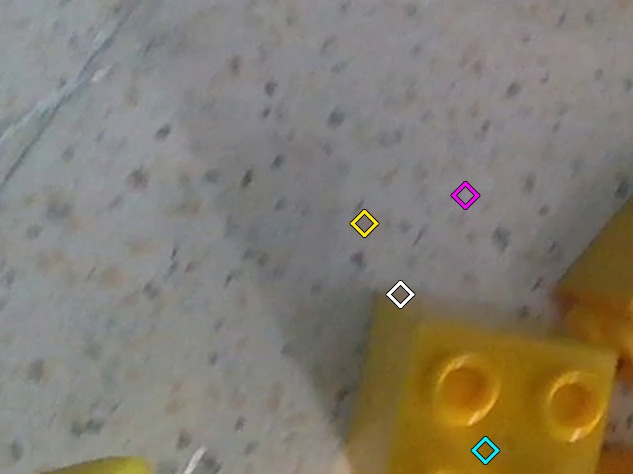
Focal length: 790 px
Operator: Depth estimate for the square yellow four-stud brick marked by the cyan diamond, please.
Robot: about 0.108 m
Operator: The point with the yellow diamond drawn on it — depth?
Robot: about 0.146 m
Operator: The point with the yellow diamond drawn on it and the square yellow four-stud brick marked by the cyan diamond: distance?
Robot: about 0.052 m
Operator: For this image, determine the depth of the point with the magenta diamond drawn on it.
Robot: about 0.147 m
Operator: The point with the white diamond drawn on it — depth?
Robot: about 0.145 m
